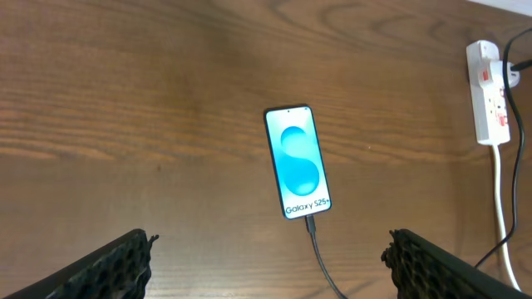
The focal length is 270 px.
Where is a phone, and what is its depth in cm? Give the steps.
Position in the image: (288, 120)
Opposite edges: (287, 106), (308, 214)
Apparent size = √((308 − 287)² + (214 − 106)²) = 110 px
True size ≈ 15.8 cm
Depth = focal length × true size / apparent size = 270 × 15.8 / 110 = 38.8 cm
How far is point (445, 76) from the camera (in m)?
0.52
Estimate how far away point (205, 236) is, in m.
0.35
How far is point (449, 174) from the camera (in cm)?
48.4
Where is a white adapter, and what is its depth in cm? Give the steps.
Position in the image: (485, 63)
Opposite edges: (482, 41), (493, 144)
Apparent size = √((493 − 482)² + (144 − 41)²) = 104 px
True size ≈ 20.3 cm
Depth = focal length × true size / apparent size = 270 × 20.3 / 104 = 52.7 cm
